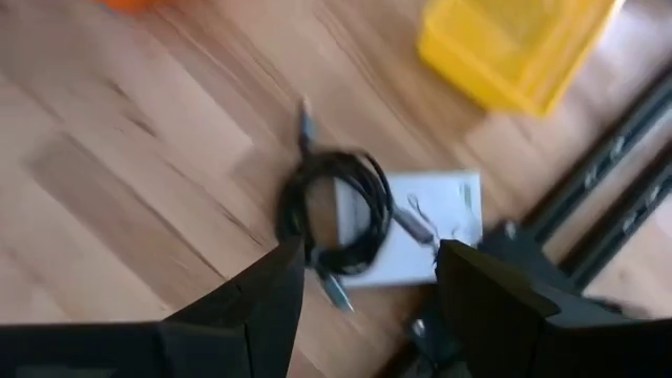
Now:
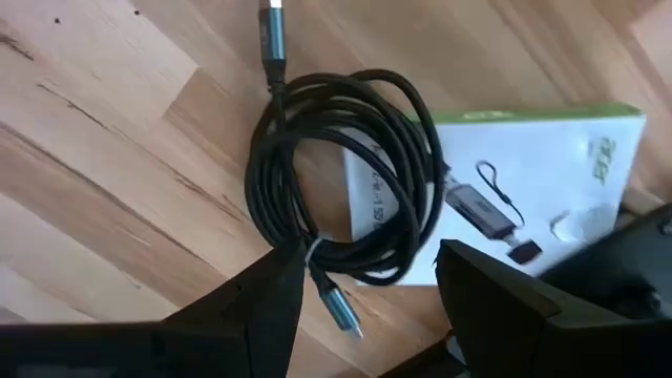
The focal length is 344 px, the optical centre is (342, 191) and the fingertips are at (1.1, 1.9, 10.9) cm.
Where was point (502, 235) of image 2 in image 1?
[428, 240]
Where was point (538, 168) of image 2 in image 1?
[438, 200]
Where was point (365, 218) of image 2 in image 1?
[349, 232]
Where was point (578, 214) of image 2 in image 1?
[464, 227]
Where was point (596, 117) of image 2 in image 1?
[458, 174]
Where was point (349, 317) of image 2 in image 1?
[341, 294]
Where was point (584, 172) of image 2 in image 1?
[461, 203]
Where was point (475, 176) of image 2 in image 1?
[407, 204]
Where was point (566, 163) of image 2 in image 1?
[451, 198]
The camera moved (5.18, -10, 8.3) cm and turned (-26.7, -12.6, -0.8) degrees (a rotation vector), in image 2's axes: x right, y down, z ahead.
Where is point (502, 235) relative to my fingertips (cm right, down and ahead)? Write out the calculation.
In image 1: (428, 240)
Lens distortion: small
Corrected for the turn = (428, 240) rotated by (26.7, 12.6, 0.8) degrees = (522, 74)
Shift in y = 74 - 235 = -161 px
Pixels from centre = 74 - 191 = -117 px
Depth = (focal length · move down - pixels from centre · move ahead) / shift = (344 · (-10) - (-117) · 8.3) / (-161) = (-3440 - (-971.1)) / (-161) = -2468.9 / (-161) = 15.3 cm
Right of the camera = (x - centre x) · depth / focal length = (502 - 342) · 15.3 / 344 = 7.1 cm
Down from the camera = (y - centre y) · depth / focal length = (235 - 191) · 15.3 / 344 = 2.0 cm
From the fingertips = (right, down, depth) - fingertips = (7.1, 2.0, 15.3) - (1.1, 1.9, 10.9) = (6.0, 0.1, 4.4) cm
Would closing now pinch that exact spot? no
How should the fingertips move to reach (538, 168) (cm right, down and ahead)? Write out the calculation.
In image 1: (438, 200)
Lens distortion: small
Corrected for the turn = (438, 200) rotated by (26.7, 12.6, 0.8) degrees = (545, 23)
Shift in y = 23 - 168 = -145 px
Pixels from centre = 23 - 191 = -168 px
Depth = (focal length · move down - pixels from centre · move ahead) / shift = (344 · (-10) - (-168) · 8.3) / (-145) = (-3440 - (-1394.4)) / (-145) = -2045.6 / (-145) = 14.1 cm
Right of the camera = (x - centre x) · depth / focal length = (538 - 342) · 14.1 / 344 = 8.0 cm
Down from the camera = (y - centre y) · depth / focal length = (168 - 191) · 14.1 / 344 = -0.9 cm
From the fingertips = (right, down, depth) - fingertips = (8.0, -0.9, 14.1) - (1.1, 1.9, 10.9) = (6.9, -2.8, 3.2) cm
Would closing now pinch that exact spot? no
